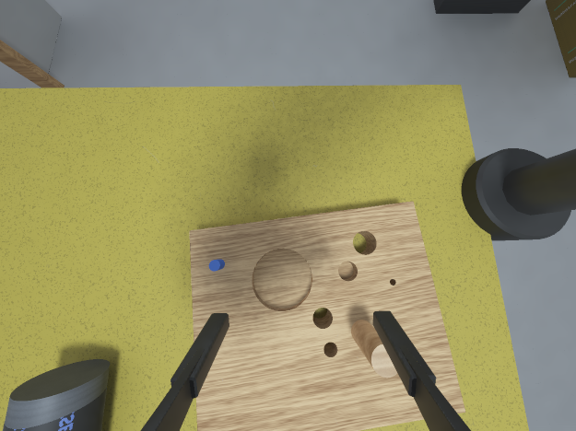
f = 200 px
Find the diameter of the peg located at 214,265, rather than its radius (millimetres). 9 mm
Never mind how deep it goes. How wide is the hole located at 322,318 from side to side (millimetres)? 16 mm
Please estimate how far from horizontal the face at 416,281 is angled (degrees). 0 degrees
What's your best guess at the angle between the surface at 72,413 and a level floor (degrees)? 59 degrees
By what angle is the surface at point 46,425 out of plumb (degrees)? 57 degrees
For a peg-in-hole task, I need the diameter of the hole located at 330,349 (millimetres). 11 mm
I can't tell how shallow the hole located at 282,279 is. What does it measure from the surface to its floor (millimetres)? 8 mm
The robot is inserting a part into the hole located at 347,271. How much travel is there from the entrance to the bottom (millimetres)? 12 mm
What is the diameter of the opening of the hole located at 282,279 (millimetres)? 50 mm
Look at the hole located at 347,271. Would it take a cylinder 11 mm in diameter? Yes
